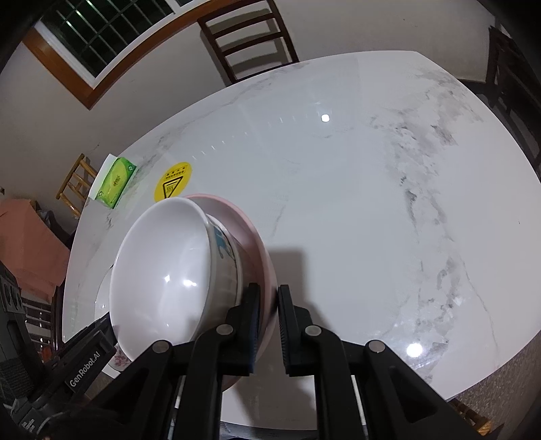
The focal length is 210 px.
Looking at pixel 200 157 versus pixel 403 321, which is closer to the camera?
pixel 403 321

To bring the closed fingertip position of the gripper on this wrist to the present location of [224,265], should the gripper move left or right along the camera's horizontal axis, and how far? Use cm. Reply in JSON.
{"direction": "left", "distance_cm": 2.2}

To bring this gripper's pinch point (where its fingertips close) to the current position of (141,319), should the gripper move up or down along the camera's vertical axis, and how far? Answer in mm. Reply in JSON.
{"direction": "down", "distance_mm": 32}

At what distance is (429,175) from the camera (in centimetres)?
18.9

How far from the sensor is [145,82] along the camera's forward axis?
0.750 meters

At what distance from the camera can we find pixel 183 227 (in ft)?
0.489

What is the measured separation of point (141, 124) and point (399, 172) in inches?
53.34

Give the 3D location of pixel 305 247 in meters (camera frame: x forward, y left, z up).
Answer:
(0.217, -0.040, -0.014)

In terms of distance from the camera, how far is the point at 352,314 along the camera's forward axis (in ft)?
0.569

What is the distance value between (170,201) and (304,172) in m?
0.178

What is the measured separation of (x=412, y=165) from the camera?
0.666 feet

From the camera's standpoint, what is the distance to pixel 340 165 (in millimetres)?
240

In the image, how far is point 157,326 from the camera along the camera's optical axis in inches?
5.49

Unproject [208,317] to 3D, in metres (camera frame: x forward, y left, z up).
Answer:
(0.088, 0.027, -0.039)

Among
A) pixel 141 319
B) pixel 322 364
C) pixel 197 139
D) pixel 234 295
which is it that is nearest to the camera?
pixel 322 364

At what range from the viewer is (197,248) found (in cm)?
15.7

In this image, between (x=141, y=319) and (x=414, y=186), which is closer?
(x=141, y=319)

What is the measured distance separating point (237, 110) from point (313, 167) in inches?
9.91

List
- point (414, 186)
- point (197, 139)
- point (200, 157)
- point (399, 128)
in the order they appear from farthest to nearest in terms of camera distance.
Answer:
point (197, 139) → point (200, 157) → point (399, 128) → point (414, 186)

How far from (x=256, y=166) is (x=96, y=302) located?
362 millimetres

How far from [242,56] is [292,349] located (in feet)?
3.872

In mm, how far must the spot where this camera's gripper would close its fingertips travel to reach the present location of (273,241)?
108

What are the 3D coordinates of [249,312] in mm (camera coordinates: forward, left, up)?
(88, 8, -35)

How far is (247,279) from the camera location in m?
0.113

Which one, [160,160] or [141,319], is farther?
[160,160]

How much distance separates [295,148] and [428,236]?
0.210 meters

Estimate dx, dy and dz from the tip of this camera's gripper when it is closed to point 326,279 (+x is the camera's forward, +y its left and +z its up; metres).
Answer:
(0.066, -0.057, -0.008)
